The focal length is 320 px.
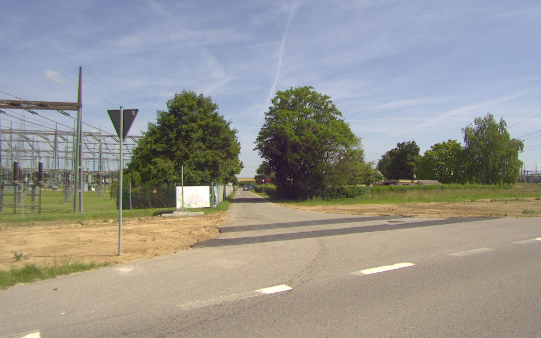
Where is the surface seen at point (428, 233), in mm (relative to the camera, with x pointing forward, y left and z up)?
(9905, -4799, -1897)

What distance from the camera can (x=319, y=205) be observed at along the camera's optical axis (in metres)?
27.2

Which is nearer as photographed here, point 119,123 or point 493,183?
point 119,123

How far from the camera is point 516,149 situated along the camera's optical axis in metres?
70.1

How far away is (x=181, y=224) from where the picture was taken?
43.1 feet

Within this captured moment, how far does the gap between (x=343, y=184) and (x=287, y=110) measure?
56.2 feet

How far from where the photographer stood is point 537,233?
979cm

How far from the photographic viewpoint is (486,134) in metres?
71.8

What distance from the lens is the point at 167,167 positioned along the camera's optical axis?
108 feet

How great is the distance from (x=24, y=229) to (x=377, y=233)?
1364 cm

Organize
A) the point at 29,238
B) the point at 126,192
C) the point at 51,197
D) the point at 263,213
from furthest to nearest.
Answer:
the point at 51,197
the point at 126,192
the point at 263,213
the point at 29,238

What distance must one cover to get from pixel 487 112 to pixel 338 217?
2915 inches

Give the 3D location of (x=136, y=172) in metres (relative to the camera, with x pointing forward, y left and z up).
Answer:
(33.44, 14.10, -0.39)

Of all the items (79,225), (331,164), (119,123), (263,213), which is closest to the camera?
(119,123)

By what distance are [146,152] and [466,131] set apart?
6778 cm

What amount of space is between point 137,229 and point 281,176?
97.7 ft

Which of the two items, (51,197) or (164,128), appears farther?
(51,197)

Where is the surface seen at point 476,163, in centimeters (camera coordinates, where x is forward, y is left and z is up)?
(7079, -4431, 112)

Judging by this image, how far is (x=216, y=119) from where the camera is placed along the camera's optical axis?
3876 cm

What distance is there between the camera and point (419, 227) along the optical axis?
11574 millimetres

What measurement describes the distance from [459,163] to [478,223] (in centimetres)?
6823

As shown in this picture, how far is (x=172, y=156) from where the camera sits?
114 feet

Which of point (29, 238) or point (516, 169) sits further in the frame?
point (516, 169)
